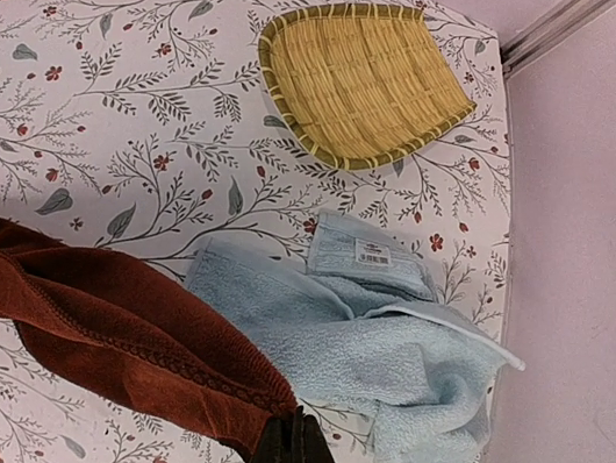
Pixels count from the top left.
In this image, the depth of the spot at <535, 272> is roughly 41.2 centimeters.
The estimated depth of the spot at <14, 401> from the camera is 24.2 centimeters.
The z-distance from the camera to the spot at <135, 157> is 30.3 centimeters.
The range from the camera to the spot at <375, 122> is 35.9 centimeters.
